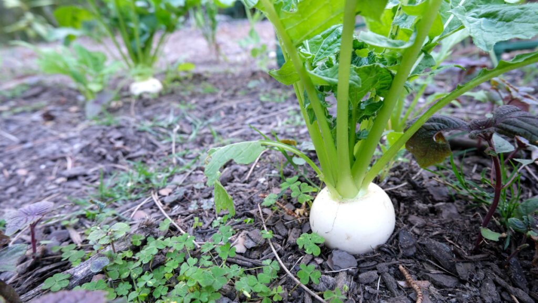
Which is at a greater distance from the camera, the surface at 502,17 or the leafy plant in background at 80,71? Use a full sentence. Of the surface at 502,17 and the leafy plant in background at 80,71, the one sitting further away is the leafy plant in background at 80,71.
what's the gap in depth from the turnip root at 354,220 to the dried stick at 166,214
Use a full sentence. Along the optical axis, the dried stick at 166,214 is offset behind the turnip root at 354,220 by 8.8 centimetres.
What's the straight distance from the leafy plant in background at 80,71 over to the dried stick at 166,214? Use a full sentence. Measured point to point, the leafy plant in background at 80,71 and the dried stick at 166,214 are 52.5 centimetres apart.
